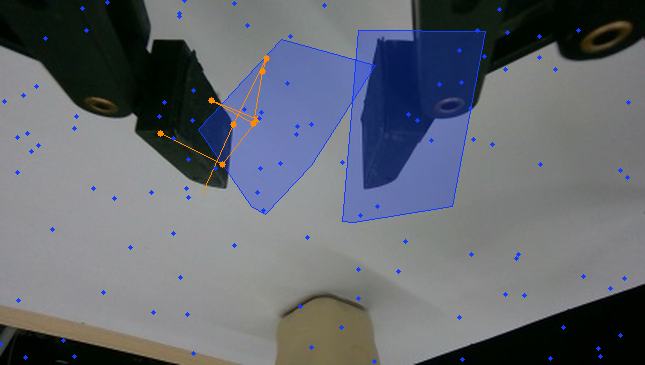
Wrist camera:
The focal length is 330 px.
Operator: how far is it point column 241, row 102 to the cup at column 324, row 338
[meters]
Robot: Point column 241, row 102 and the cup at column 324, row 338 are 0.216 m apart.
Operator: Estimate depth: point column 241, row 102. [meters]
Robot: In camera coordinates, point column 241, row 102 has a depth of 0.181 m.
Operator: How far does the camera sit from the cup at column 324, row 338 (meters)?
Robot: The distance between the camera and the cup at column 324, row 338 comes out to 0.290 m.
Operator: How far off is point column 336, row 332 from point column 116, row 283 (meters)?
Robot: Point column 116, row 283 and point column 336, row 332 are 0.203 m apart.
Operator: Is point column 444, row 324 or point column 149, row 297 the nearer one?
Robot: In the depth comparison of point column 444, row 324 and point column 149, row 297, the closer one is point column 149, row 297.
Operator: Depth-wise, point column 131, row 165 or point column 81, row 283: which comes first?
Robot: Of point column 131, row 165 and point column 81, row 283, nearest the camera position is point column 131, row 165.
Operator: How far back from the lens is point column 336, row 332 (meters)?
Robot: From where the picture was taken, point column 336, row 332 is about 0.298 m away.
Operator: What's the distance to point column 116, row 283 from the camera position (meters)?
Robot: In camera coordinates, point column 116, row 283 has a depth of 0.294 m.
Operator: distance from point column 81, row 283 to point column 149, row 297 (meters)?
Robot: The segment joining point column 81, row 283 and point column 149, row 297 has a length of 0.057 m.
